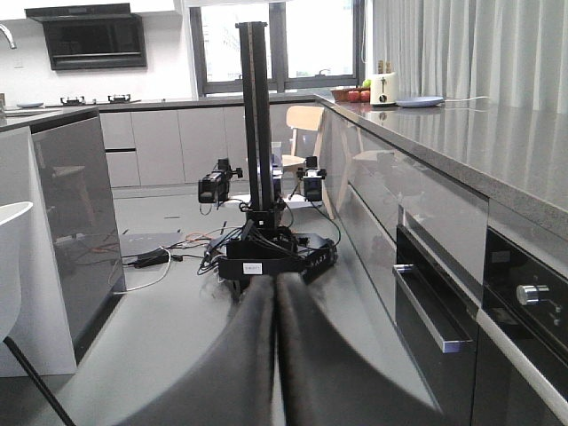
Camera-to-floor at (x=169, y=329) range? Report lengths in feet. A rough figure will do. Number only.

6

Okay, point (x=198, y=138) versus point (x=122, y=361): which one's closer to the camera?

point (x=122, y=361)

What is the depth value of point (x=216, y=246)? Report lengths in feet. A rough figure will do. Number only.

8

